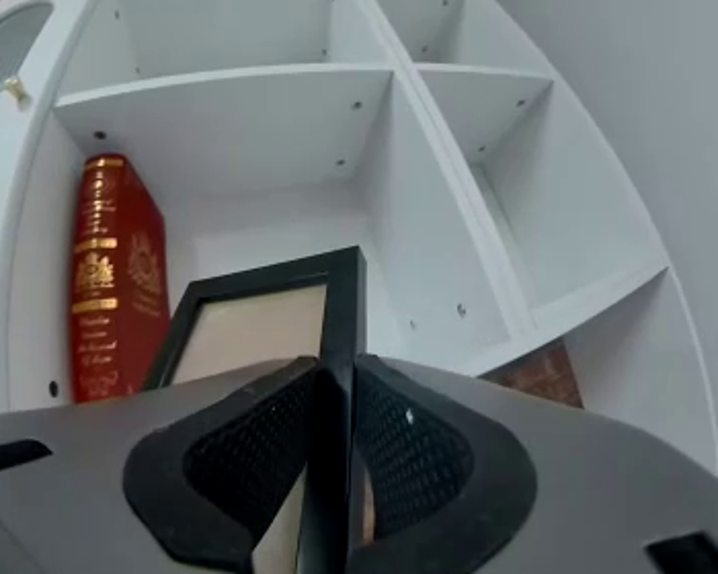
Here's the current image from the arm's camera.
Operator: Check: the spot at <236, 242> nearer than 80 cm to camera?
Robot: Yes
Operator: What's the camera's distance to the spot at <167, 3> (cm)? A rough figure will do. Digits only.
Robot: 32
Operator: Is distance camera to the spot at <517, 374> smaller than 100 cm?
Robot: Yes
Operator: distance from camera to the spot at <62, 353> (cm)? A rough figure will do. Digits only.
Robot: 22
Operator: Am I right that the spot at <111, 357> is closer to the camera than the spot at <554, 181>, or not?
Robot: Yes
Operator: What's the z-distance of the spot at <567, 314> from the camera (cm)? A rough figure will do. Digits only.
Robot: 26
